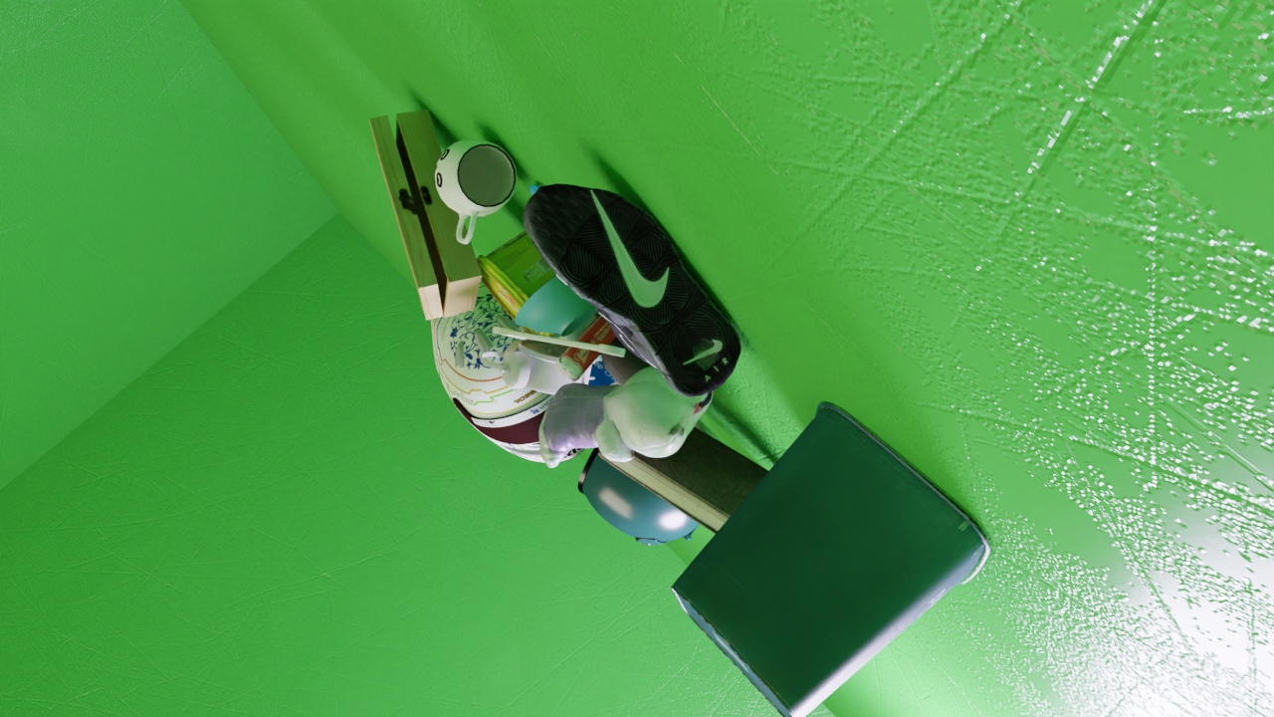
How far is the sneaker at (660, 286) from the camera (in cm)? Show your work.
Opposite edges: (542, 185), (729, 378)
Real size parallel to the image plane ≈ 26.3 cm
Size in pixels = √((729 − 542)² + (378 − 185)²) = 269 px
Focal length ≈ 910 px
Depth = focal length × real size / size in pixels = 910 × 26.3 / 269 = 89.0 cm
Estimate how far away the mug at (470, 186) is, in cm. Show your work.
Opposite edges: (465, 140), (465, 245)
Real size parallel to the image plane ≈ 12.3 cm
Size in pixels = 245 − 140 = 105 px
Depth = focal length × real size / size in pixels = 910 × 12.3 / 105 = 106.6 cm
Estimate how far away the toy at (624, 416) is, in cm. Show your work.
Opposite edges: (542, 420), (709, 405)
Real size parallel to the image plane ≈ 19.9 cm
Size in pixels = √((709 − 542)² + (420 − 405)²) = 168 px
Depth = focal length × real size / size in pixels = 910 × 19.9 / 168 = 107.8 cm
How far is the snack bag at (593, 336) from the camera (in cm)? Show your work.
Opposite edges: (599, 315), (582, 382)
Real size parallel to the image plane ≈ 8.7 cm
Size in pixels = √((599 − 582)² + (382 − 315)²) = 69 px
Depth = focal length × real size / size in pixels = 910 × 8.7 / 69 = 114.7 cm
